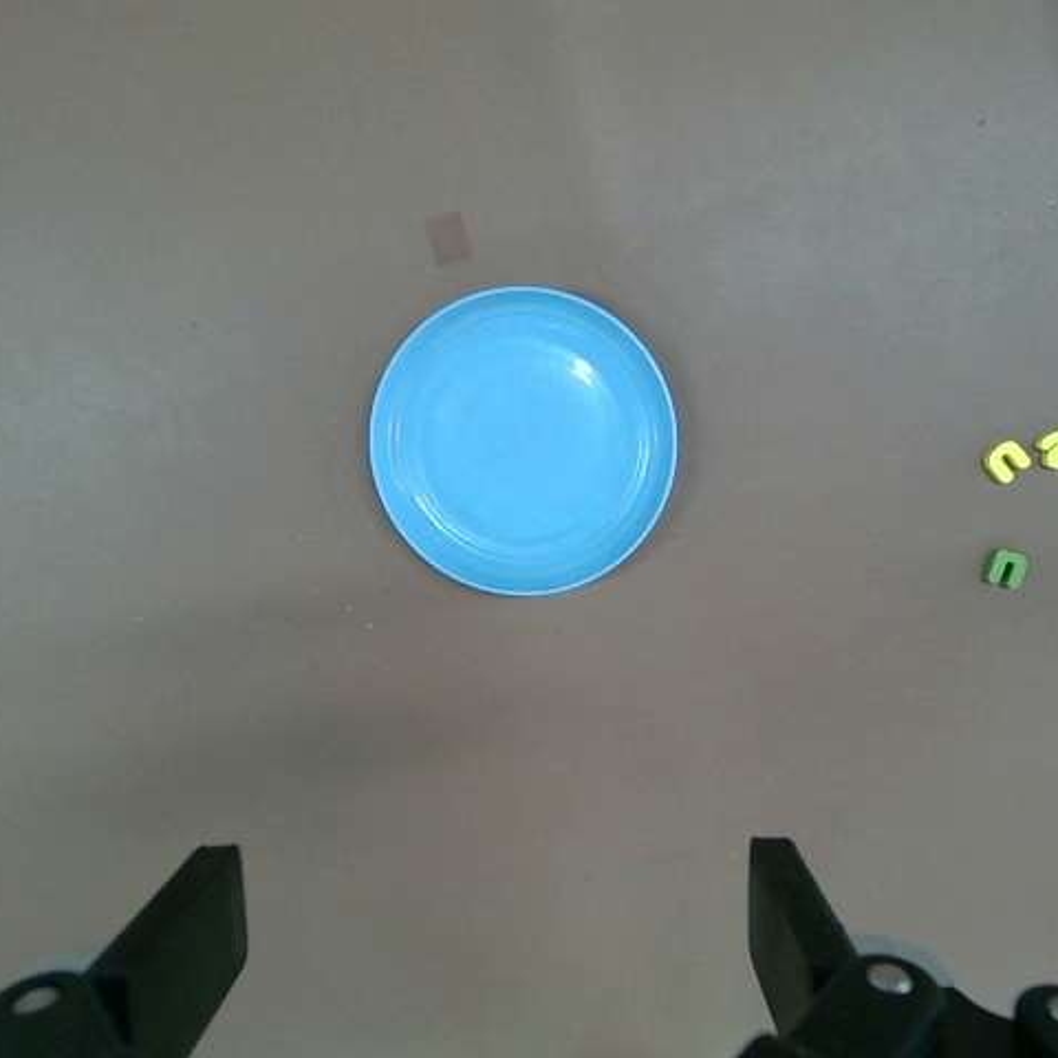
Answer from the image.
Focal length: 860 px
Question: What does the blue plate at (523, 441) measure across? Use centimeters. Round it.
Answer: About 20 centimeters

